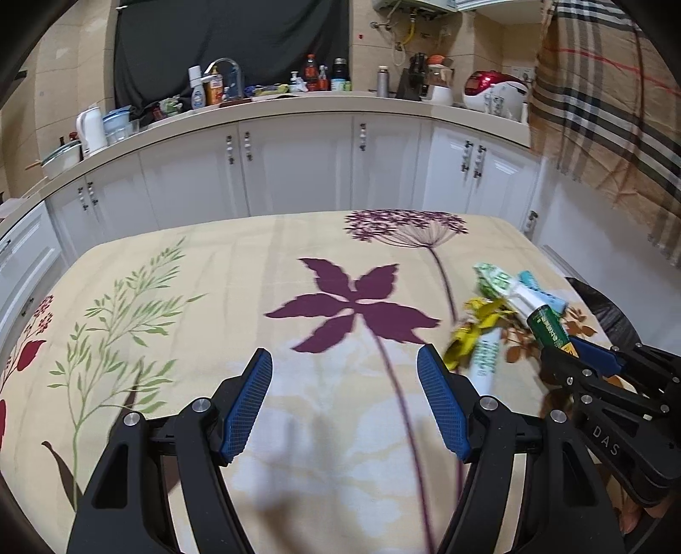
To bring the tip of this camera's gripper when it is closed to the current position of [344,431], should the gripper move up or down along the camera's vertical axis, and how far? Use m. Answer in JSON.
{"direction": "down", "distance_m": 0.050}

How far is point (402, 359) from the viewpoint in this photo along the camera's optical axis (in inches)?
6.86

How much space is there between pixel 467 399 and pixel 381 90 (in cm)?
156.3

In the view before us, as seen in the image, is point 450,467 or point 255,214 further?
point 255,214

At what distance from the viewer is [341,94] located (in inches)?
47.46

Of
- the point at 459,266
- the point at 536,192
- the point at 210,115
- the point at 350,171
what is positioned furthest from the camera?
the point at 350,171

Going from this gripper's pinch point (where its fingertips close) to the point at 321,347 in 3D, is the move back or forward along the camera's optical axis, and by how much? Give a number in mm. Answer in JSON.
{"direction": "forward", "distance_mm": 52}

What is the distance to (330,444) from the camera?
0.424 feet

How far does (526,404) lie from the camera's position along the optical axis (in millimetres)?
137

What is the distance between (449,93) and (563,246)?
949 mm

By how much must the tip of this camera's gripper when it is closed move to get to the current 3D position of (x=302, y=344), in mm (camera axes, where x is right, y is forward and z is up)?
(-30, 53, -7)

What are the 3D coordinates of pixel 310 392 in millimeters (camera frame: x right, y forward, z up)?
(-21, 155, -67)

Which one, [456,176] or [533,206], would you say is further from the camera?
[456,176]

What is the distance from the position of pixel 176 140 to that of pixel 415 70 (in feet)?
3.945

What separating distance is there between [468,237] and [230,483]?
34.4 cm

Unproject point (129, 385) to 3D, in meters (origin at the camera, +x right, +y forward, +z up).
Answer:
(-0.167, 0.140, -0.077)

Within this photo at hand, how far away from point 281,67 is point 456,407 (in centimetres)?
165.5

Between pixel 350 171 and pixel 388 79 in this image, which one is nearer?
pixel 350 171

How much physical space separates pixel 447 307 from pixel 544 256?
0.658 feet

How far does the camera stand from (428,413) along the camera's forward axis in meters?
0.143

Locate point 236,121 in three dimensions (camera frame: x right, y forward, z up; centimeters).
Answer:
(-39.3, 75.5, 59.8)

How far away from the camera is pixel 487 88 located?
2.276 feet

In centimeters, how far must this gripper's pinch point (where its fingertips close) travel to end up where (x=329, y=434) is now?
5.2

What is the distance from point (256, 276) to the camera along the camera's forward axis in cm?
24.3

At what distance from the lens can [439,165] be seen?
951 mm

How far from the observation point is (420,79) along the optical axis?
1003 mm

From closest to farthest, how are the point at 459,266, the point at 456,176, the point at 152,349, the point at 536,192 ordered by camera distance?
1. the point at 152,349
2. the point at 459,266
3. the point at 536,192
4. the point at 456,176
